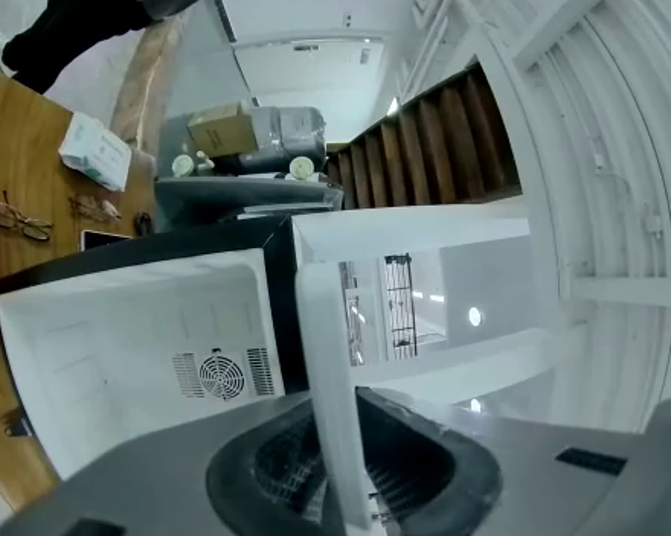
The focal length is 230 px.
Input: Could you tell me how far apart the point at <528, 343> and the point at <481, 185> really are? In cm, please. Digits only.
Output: 138
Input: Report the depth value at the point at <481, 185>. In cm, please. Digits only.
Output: 177
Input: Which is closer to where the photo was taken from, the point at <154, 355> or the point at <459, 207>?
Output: point at <154, 355>
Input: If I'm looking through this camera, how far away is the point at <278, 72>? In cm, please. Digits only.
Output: 294
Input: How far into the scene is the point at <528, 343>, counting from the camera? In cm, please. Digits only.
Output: 107
